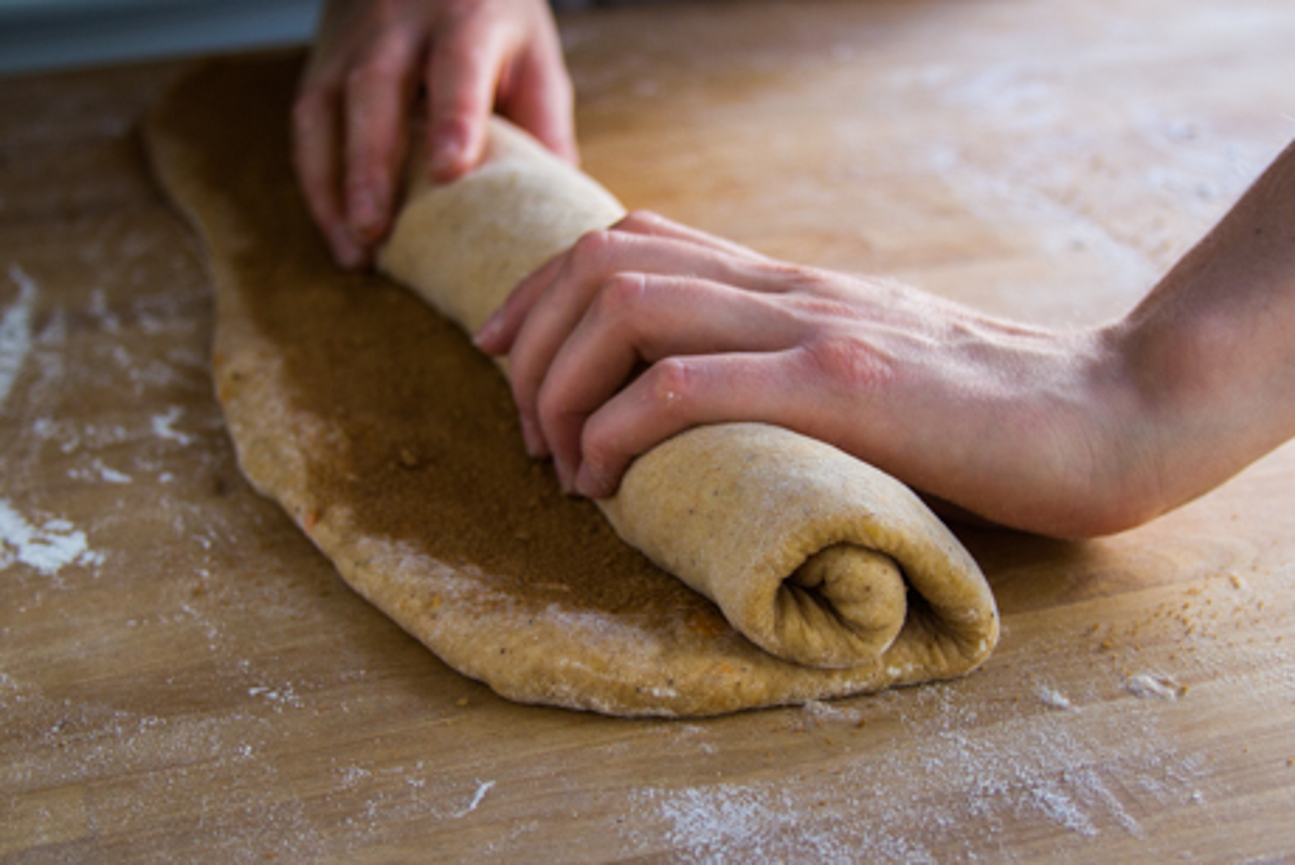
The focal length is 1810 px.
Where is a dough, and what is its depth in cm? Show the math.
Pixel: (502, 514)
Endpoints: (147, 133), (950, 674)
Size in pixels = √((950 - 147)² + (674 - 133)²) = 968 px
Physical size ≈ 30.0 cm
Distance = focal length × physical size / size in pixels = 1810 × 30.0 / 968 = 56.1 cm
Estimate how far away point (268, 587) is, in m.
0.57
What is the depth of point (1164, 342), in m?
0.54
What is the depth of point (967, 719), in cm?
50.5
